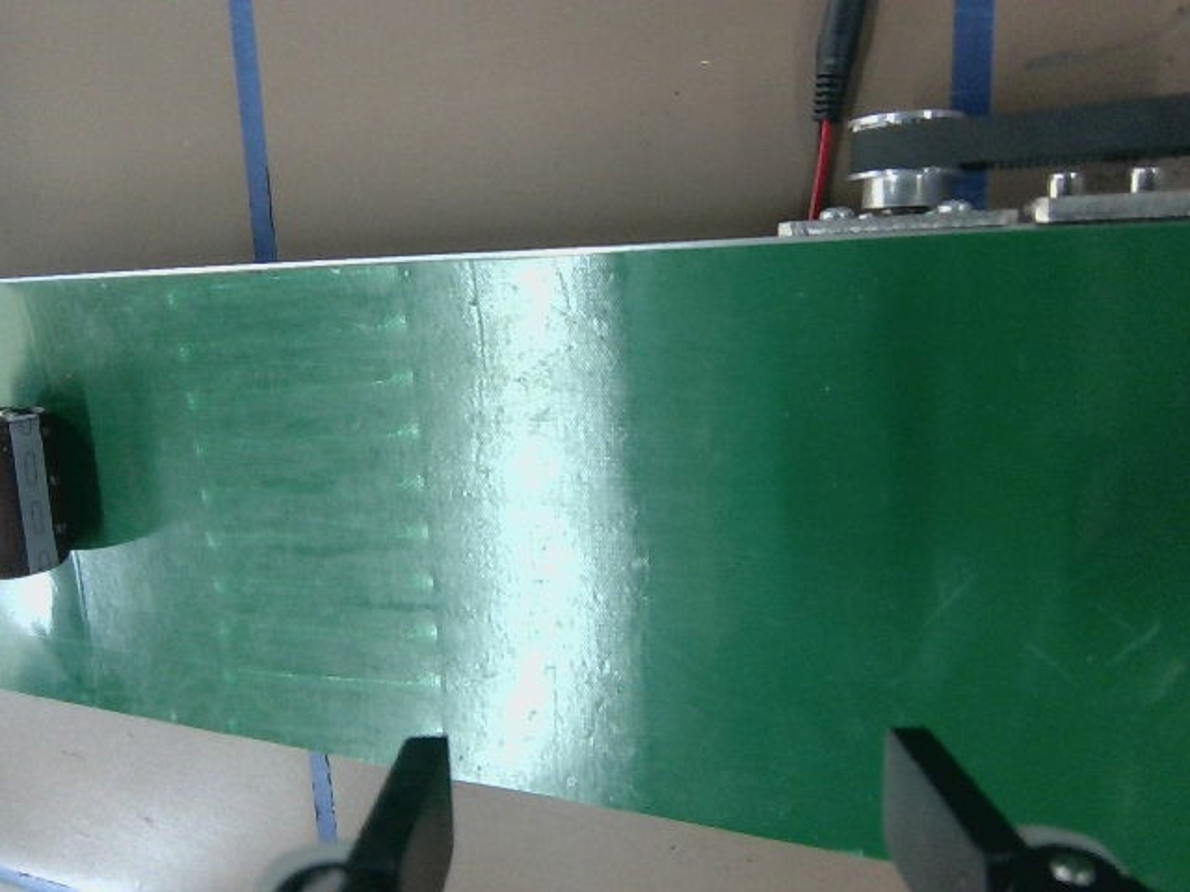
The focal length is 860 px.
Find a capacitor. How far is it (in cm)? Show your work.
Pixel: (34, 530)
Edge pixels: (34, 407), (34, 573)
Span in pixels = 573 - 407 = 166 px
True span ≈ 5.5 cm
Depth = focal length × true span / span in pixels = 860 × 5.5 / 166 = 28.5 cm
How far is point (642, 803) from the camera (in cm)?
23.4
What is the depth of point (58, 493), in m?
0.288
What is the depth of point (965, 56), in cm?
23.4
